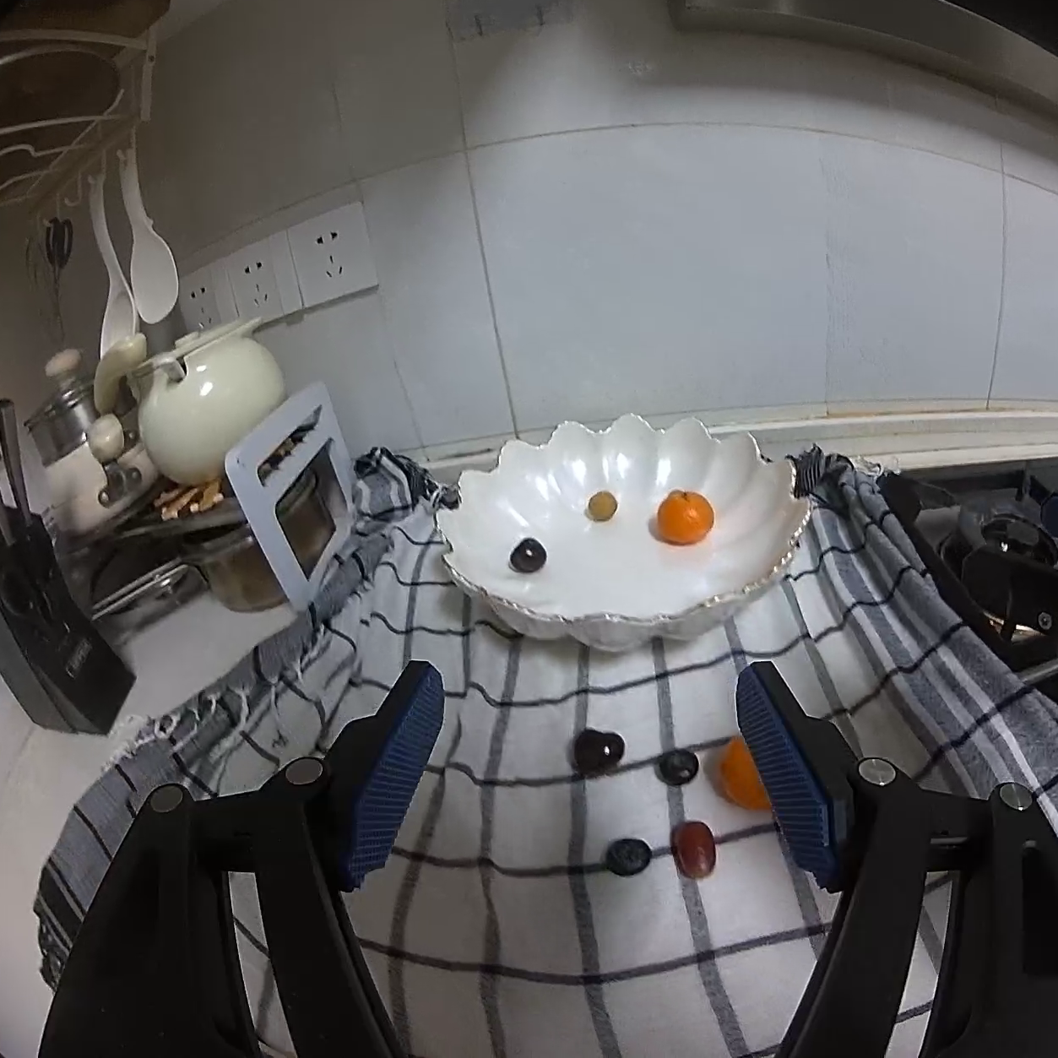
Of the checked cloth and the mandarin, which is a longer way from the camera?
The mandarin
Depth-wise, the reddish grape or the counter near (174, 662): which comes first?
The reddish grape
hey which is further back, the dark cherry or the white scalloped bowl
The white scalloped bowl
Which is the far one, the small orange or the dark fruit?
The dark fruit
